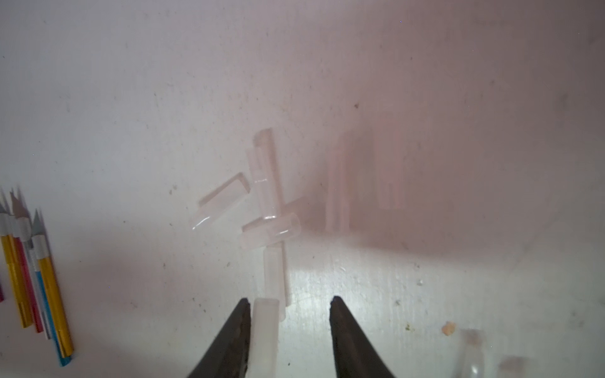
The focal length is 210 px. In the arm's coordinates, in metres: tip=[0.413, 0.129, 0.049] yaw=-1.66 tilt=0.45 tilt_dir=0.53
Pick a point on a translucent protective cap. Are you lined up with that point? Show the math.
Translucent protective cap: at (282, 229)
Spot straight below the gripper: (310, 268)
Error right in the picture ≈ -0.018 m
Error up in the picture ≈ 0.023 m
Picture right, in the arm's axes = (cos(yaw), sin(yaw)) = (cos(-1.66), sin(-1.66)) = (-0.089, -0.996)
Picture up, in the arm's axes = (-sin(yaw), cos(yaw)) = (0.996, -0.089)
Move = error right * picture right + error up * picture up = -0.018 * (-0.089, -0.996) + 0.023 * (0.996, -0.089) = (0.025, 0.016) m
Target = tip + move = (0.413, 0.129) + (0.025, 0.016) = (0.438, 0.145) m
Distance to move = sqrt(0.025^2 + 0.016^2) = 0.030 m
Lined up (within 0.02 m)? 0.030 >= 0.02, so no
